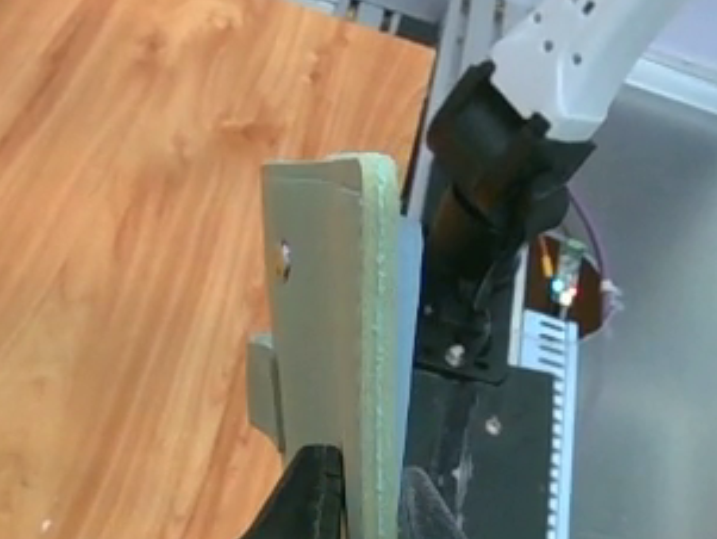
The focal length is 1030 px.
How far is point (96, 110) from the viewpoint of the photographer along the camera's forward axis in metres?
0.71

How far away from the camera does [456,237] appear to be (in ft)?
2.13

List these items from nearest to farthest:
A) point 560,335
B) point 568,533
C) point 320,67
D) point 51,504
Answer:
point 51,504 < point 568,533 < point 560,335 < point 320,67

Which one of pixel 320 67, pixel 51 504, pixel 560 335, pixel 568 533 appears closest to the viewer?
pixel 51 504

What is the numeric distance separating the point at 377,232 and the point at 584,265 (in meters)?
0.64

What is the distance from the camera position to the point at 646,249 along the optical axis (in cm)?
76.2

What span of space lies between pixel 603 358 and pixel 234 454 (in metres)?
0.26

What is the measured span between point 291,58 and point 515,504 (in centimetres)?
38.4

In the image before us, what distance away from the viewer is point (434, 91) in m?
0.81

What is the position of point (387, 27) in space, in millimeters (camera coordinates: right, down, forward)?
(25, -203, 890)

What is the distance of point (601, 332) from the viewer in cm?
69.9

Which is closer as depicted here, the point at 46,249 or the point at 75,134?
the point at 46,249

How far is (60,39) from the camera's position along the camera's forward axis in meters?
0.74

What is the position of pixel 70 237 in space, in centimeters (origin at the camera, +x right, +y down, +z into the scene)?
(-17.6, -1.9, 63.6)

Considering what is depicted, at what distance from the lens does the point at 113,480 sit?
0.54 metres

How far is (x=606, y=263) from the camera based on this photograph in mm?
741

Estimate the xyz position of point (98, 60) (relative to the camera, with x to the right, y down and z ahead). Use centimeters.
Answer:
(-18.2, -14.5, 73.9)

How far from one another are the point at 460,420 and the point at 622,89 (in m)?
0.39

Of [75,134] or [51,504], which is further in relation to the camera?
[75,134]

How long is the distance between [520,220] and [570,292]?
0.13 metres

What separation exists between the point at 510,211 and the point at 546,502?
0.17m

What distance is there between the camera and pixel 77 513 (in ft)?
1.72
